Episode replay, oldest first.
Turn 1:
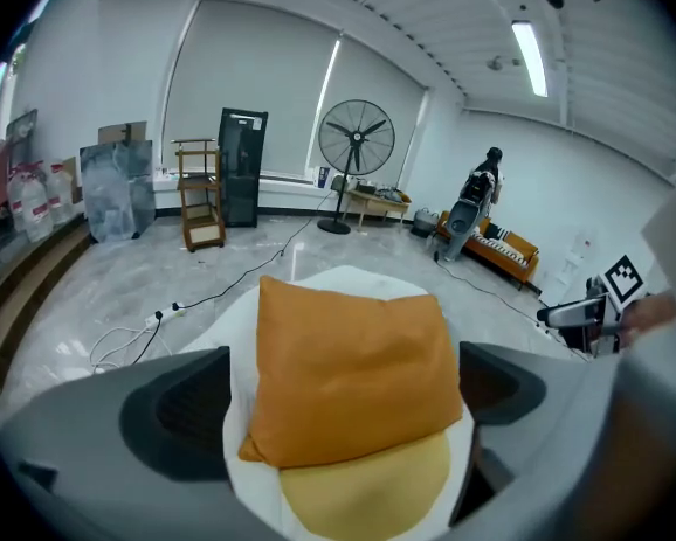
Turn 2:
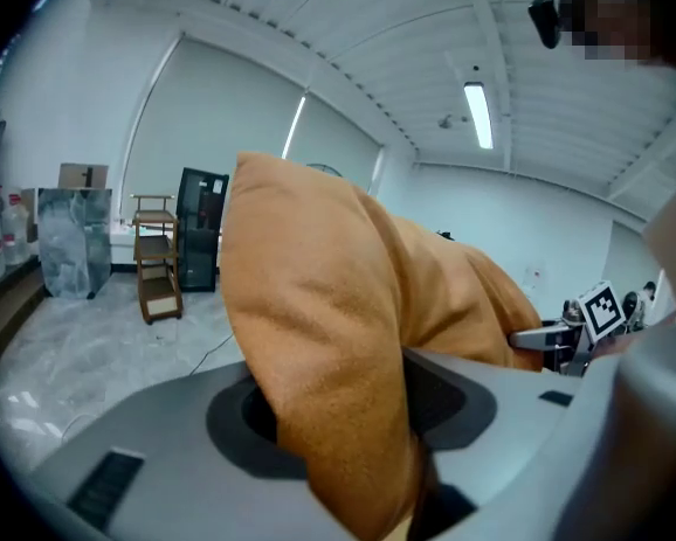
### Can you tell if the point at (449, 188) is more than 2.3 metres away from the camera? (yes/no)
yes

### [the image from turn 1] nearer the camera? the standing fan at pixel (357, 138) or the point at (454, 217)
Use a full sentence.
From the camera's viewpoint, the closer of the standing fan at pixel (357, 138) and the point at (454, 217) is the standing fan at pixel (357, 138).

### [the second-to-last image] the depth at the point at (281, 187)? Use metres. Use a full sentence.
The point at (281, 187) has a depth from the camera of 1.97 metres.

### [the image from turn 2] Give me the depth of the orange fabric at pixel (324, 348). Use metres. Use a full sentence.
The orange fabric at pixel (324, 348) has a depth from the camera of 0.07 metres.

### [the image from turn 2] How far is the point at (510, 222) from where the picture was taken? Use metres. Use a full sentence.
The estimated depth of the point at (510, 222) from the camera is 2.30 metres.

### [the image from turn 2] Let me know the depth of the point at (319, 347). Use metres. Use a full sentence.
The camera is separated from the point at (319, 347) by 0.07 metres.

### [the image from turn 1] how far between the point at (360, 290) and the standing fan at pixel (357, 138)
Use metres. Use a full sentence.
The direct distance between the point at (360, 290) and the standing fan at pixel (357, 138) works out to 1.71 metres.

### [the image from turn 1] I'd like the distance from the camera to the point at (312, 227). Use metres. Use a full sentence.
Seen from the camera, the point at (312, 227) lies at a depth of 2.01 metres.

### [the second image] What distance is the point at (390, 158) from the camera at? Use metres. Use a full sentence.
The point at (390, 158) is at a depth of 2.91 metres.

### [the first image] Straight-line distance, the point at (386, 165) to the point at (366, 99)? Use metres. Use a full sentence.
The distance of the point at (386, 165) from the point at (366, 99) is about 1.08 metres.

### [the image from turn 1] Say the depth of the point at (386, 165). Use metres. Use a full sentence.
Along the camera's viewing axis, the point at (386, 165) is 2.62 metres out.

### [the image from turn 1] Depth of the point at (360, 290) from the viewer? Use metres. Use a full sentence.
The camera is separated from the point at (360, 290) by 0.52 metres.

